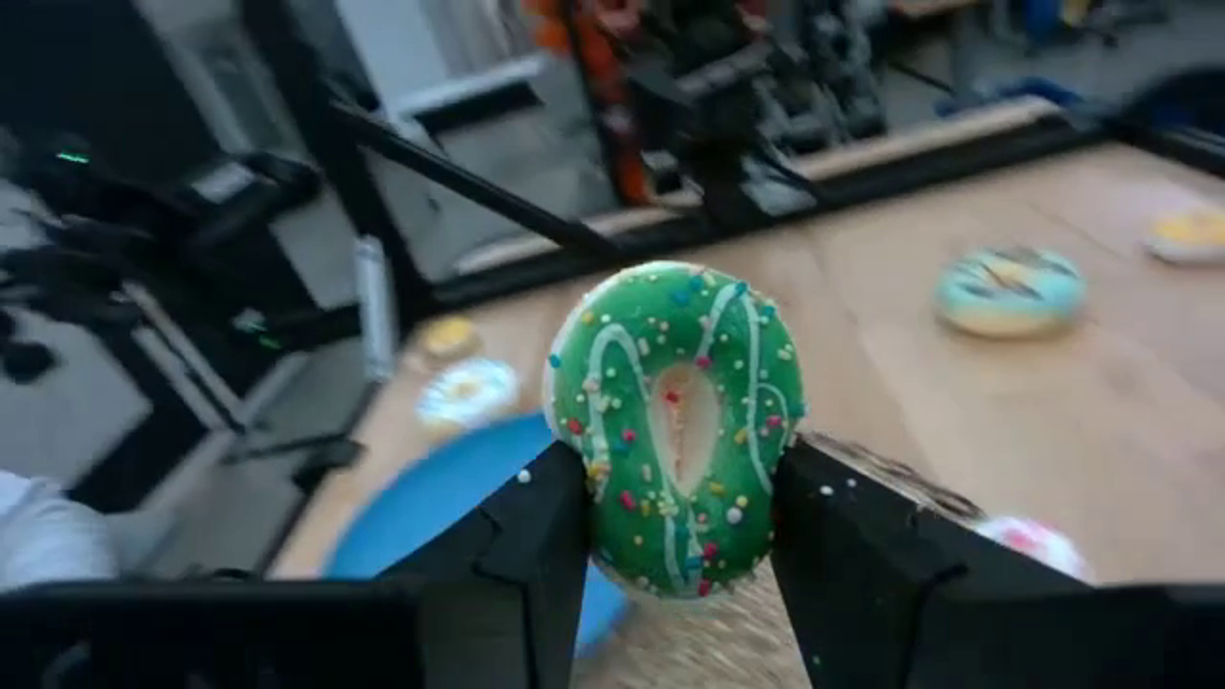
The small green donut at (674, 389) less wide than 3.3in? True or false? true
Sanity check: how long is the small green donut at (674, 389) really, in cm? 4.8cm
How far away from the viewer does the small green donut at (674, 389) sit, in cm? 9.2cm
